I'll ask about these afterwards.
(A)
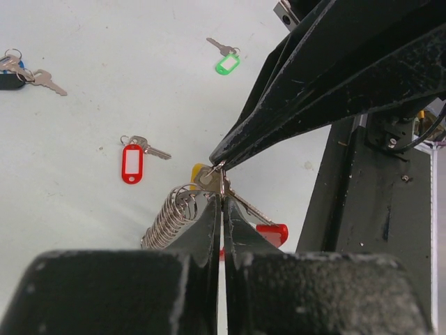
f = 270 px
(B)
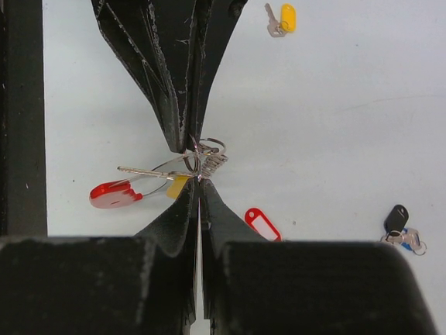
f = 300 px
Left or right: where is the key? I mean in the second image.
right
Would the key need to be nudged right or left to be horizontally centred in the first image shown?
right
